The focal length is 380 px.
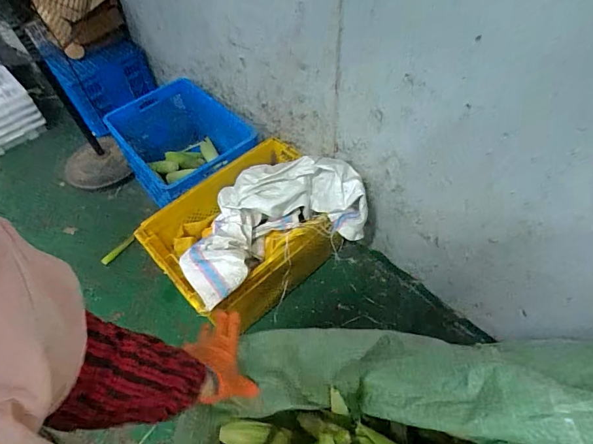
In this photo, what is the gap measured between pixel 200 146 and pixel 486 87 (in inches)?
56.80

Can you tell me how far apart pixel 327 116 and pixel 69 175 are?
1.539m

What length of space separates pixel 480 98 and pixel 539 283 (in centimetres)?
44.9

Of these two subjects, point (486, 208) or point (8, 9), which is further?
point (8, 9)

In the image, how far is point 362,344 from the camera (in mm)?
621

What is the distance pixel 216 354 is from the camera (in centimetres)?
57.7

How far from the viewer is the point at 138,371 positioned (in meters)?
0.379

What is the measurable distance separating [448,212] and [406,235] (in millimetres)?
197

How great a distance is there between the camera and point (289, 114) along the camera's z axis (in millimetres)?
1268

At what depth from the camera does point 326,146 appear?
1.190 meters

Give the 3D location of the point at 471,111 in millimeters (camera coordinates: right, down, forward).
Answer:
(333, -212, 749)

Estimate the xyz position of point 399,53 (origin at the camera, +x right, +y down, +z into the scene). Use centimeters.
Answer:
(20.0, -33.0, 75.4)

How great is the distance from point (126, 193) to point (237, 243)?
3.287 feet

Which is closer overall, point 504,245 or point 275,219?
point 504,245

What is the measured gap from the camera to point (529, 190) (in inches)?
29.81

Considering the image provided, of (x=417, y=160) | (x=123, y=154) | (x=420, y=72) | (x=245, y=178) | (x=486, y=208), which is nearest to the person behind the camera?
(x=420, y=72)

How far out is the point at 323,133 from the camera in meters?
1.175

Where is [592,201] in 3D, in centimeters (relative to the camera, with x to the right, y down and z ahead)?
(50.8, -3.5, 68.9)

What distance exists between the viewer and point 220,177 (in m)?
1.306

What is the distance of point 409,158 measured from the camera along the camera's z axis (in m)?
0.962

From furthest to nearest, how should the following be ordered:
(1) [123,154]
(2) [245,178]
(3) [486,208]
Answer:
(1) [123,154], (2) [245,178], (3) [486,208]

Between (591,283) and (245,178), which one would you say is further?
(245,178)

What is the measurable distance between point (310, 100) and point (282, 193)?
29.0 cm
